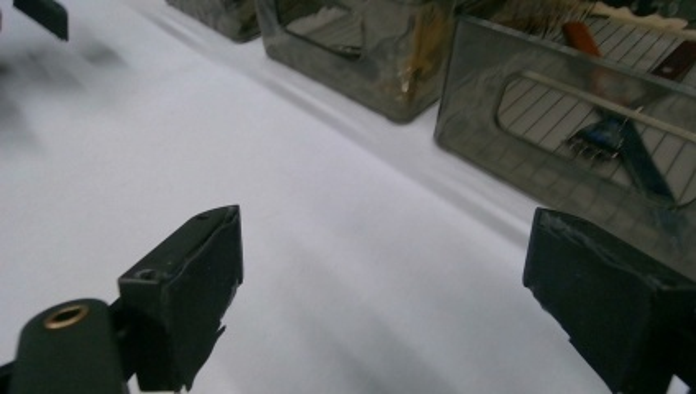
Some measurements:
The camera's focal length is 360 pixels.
What's the distance from my viewpoint to the fork near (613,138)?
A. 14cm B. 31cm C. 21cm
-> C
Which of these is closer to the viewer: pixel (297,94) or pixel (475,112)?
A. pixel (297,94) B. pixel (475,112)
-> B
What's the depth to pixel (187,311)?
A. 4cm B. 2cm C. 7cm
-> C
What is the direct line distance between the fork near (613,138) and pixel (506,268)?
A. 3cm B. 6cm C. 12cm
-> C
When you look at this picture and think about how far things are from the camera, which would you say is nearer, pixel (368,179) or pixel (506,268)?
A. pixel (368,179) B. pixel (506,268)
-> B
Which is farther away in this picture, pixel (512,155) or pixel (434,74)?
A. pixel (434,74) B. pixel (512,155)
-> A
For the log: distance between pixel (187,311) and pixel (368,179)?
A. 7cm B. 14cm
-> B
